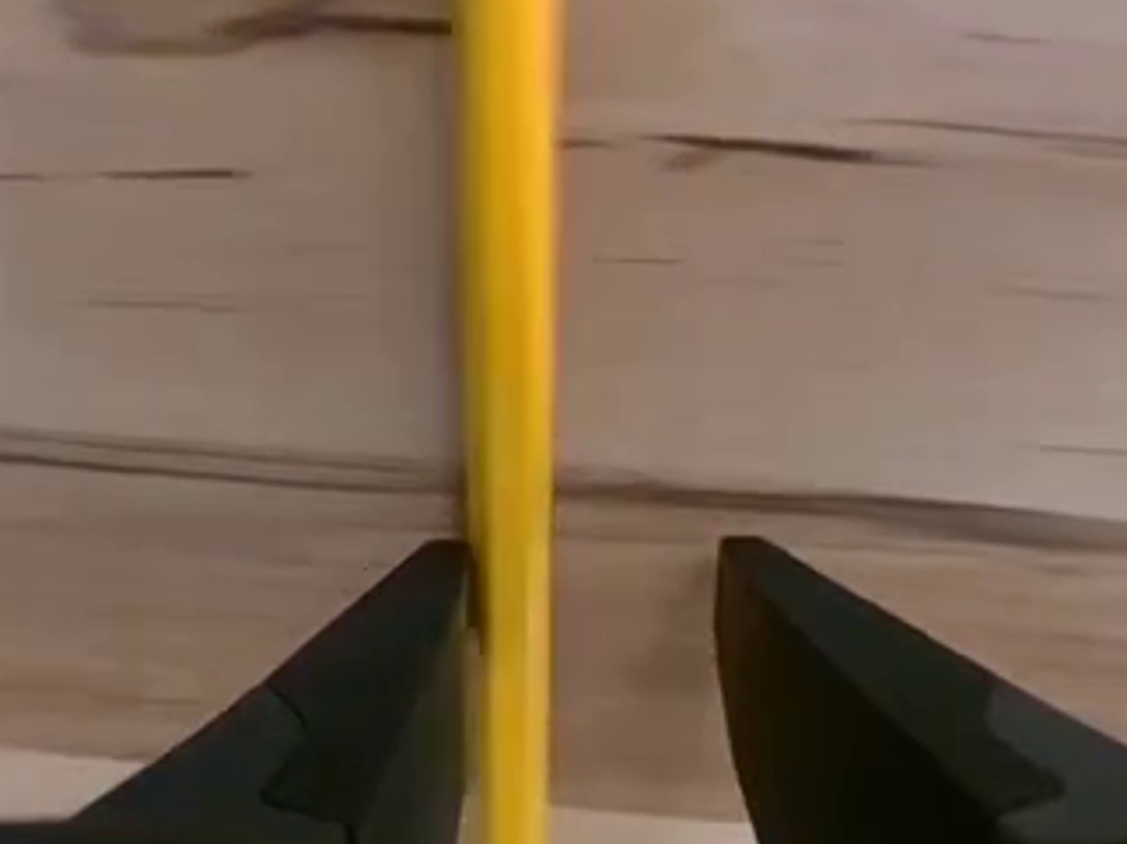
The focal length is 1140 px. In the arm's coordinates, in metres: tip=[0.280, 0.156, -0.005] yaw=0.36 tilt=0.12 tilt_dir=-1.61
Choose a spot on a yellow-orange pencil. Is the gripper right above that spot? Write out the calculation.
Yellow-orange pencil: at (523, 355)
Spot straight below the gripper: (609, 553)
Offset right in the picture: about -0.009 m
Offset up in the picture: about 0.024 m
Picture right, in the arm's axes = (cos(yaw), sin(yaw)) = (cos(0.36), sin(0.36)) = (0.936, 0.352)
Picture up, in the arm's axes = (-sin(yaw), cos(yaw)) = (-0.352, 0.936)
Move = offset right * picture right + offset up * picture up = -0.009 * (0.936, 0.352) + 0.024 * (-0.352, 0.936) = (-0.017, 0.019) m
New position = tip + move = (0.280, 0.156) + (-0.017, 0.019) = (0.263, 0.175) m
Length of the move = sqrt((-0.017)^2 + 0.019^2) = 0.025 m
Lined up (within 0.02 m)? 0.025 >= 0.02, so no
